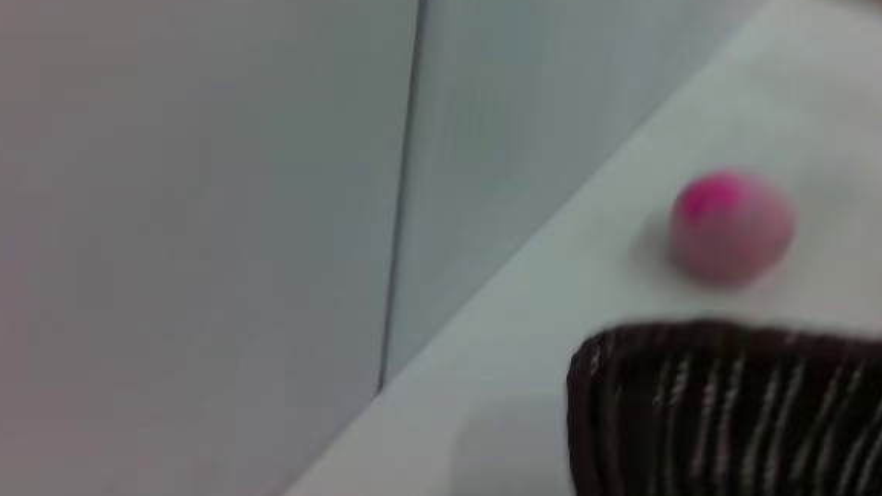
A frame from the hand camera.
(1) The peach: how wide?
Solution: Around 6.2 centimetres, I'd say.
